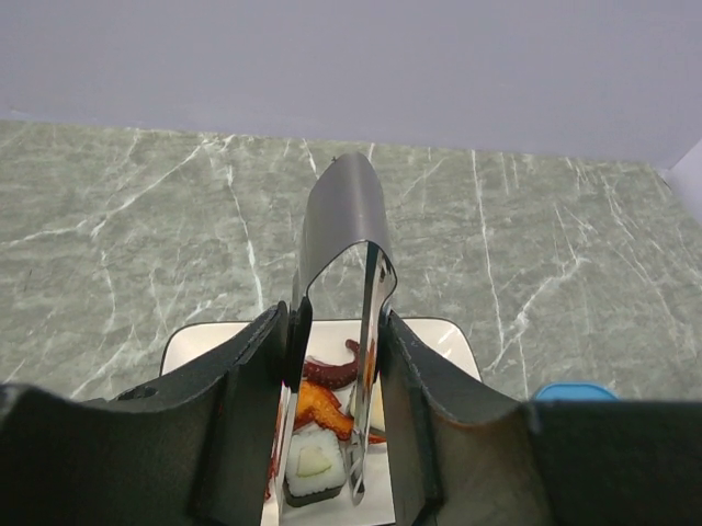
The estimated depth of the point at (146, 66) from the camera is 445 millimeters.
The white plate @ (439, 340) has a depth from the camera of 378 millimeters.
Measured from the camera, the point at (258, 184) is 477 millimeters away.
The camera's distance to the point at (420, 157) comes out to 570 millimeters.
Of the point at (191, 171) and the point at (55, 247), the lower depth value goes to the point at (55, 247).
